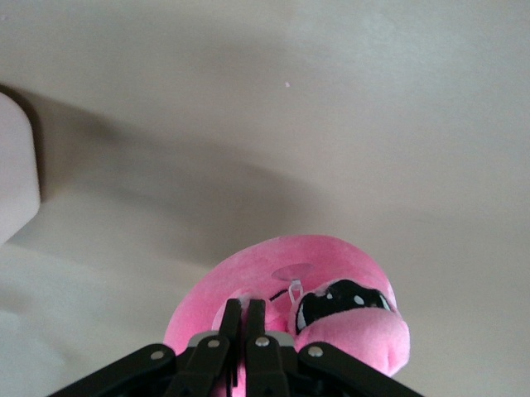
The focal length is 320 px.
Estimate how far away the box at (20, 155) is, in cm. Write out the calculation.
True size ≈ 16.2 cm
Endpoints: (20, 106), (20, 228)
Size in pixels = 228 - 106 = 122 px
Depth = focal length * true size / size in pixels = 320 * 16.2 / 122 = 42.5 cm
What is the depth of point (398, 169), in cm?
40.2
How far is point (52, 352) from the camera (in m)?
0.64
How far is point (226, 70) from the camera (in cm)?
37.2
